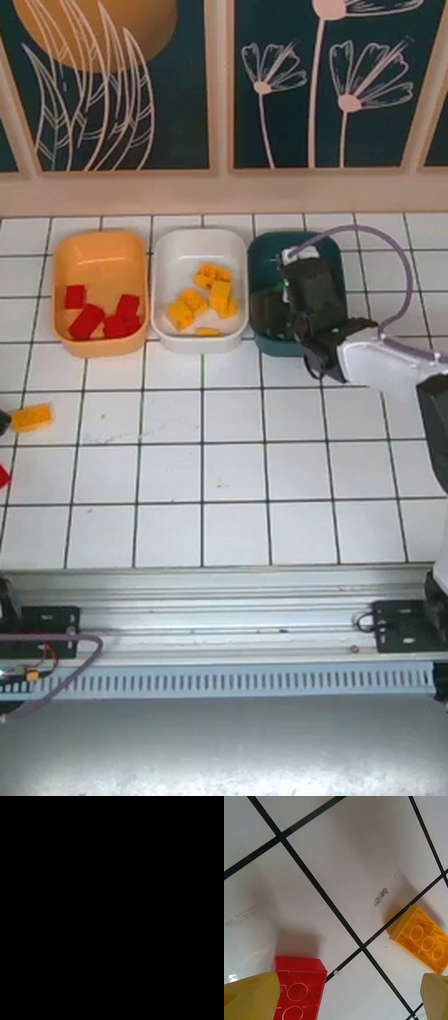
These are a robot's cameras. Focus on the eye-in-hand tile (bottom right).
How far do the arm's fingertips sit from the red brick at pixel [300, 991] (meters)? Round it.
0.04 m
